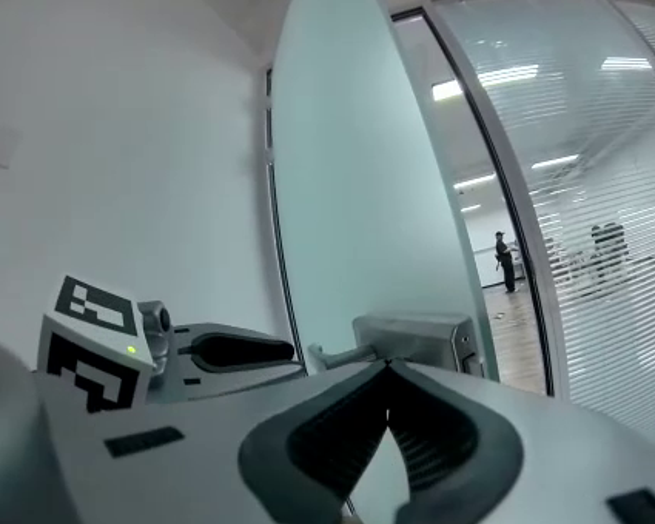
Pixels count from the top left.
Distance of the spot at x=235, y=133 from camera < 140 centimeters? yes
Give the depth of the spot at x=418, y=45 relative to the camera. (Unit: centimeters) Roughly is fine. Approximately 72 centimeters.
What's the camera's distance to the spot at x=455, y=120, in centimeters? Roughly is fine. Close to 64 centimeters.
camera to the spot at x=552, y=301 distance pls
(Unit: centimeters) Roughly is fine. 48 centimeters or so.
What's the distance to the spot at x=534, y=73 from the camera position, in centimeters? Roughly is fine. It's 48 centimeters away.
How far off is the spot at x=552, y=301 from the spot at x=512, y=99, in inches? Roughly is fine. About 28 inches.
